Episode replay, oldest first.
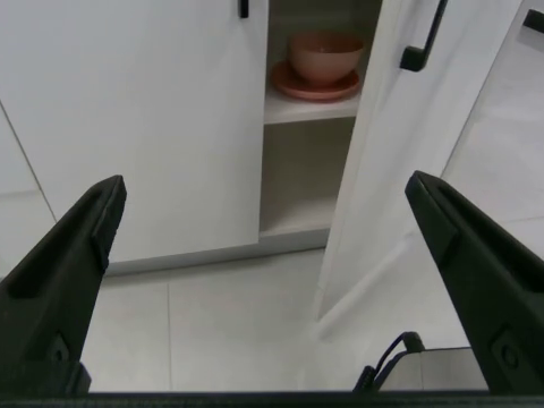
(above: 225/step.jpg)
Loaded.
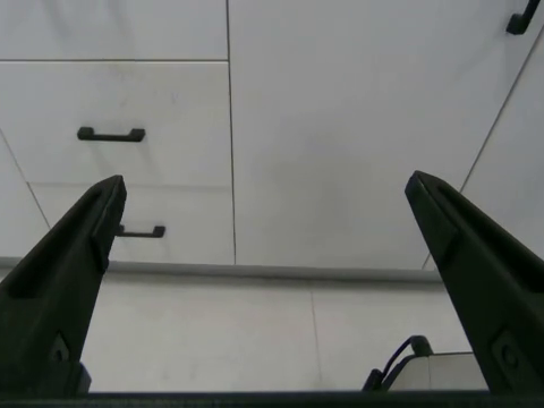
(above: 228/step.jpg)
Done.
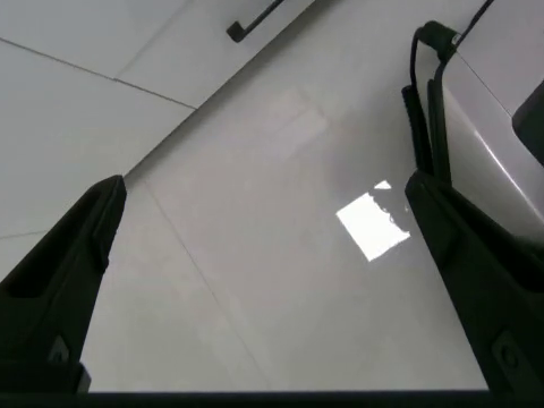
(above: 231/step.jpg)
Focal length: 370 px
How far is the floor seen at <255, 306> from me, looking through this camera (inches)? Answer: The floor seen at <255, 306> sits about 29.6 inches away.
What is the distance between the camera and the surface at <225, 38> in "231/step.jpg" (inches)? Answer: The camera is 18.6 inches from the surface at <225, 38> in "231/step.jpg".
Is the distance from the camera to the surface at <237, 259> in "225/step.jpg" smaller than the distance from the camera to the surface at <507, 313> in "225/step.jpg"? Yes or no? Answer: No.
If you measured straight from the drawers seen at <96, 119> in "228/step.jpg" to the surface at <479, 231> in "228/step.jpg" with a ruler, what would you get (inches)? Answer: They're about 22.0 inches apart.
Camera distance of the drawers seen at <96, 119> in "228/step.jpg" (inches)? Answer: Close to 21.5 inches.
